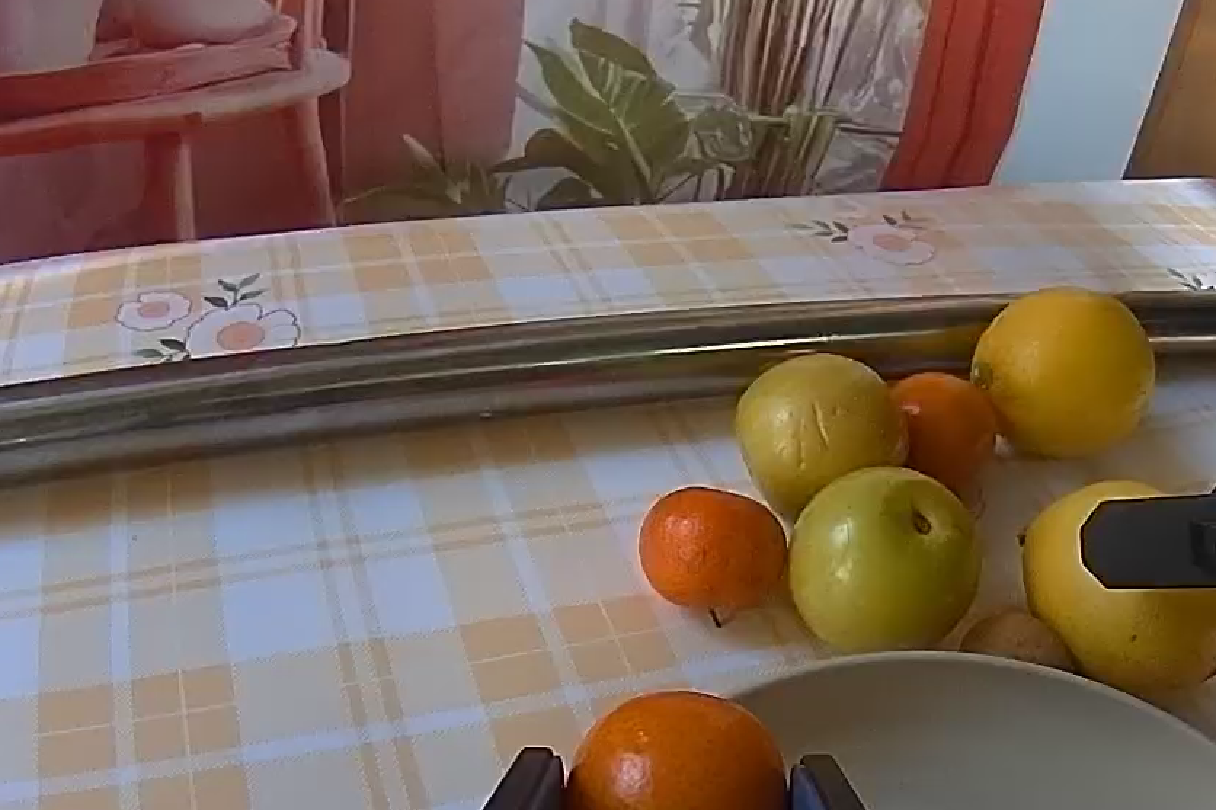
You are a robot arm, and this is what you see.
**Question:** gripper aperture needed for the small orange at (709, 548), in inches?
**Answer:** ~1.4 in

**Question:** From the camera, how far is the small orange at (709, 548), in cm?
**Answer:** ~25.8 cm

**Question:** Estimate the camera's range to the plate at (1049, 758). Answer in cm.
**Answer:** ~23.5 cm

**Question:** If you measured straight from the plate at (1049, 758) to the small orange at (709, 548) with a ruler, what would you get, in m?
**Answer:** ~0.094 m

